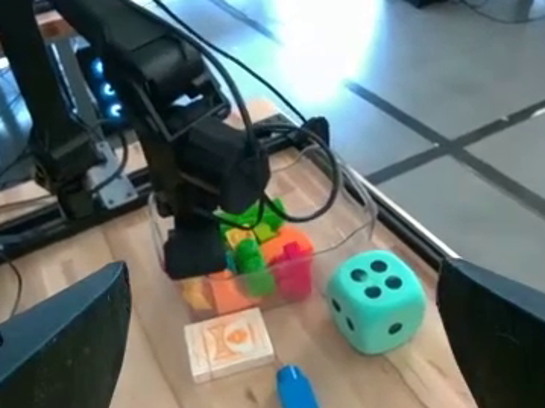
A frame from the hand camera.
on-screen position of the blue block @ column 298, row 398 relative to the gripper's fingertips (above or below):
below
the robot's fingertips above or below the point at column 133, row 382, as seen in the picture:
above
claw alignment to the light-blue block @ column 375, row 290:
12.0 centimeters right / 21.0 centimeters down
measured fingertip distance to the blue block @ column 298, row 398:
41.3 centimeters
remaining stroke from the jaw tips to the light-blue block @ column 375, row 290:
35.4 centimeters
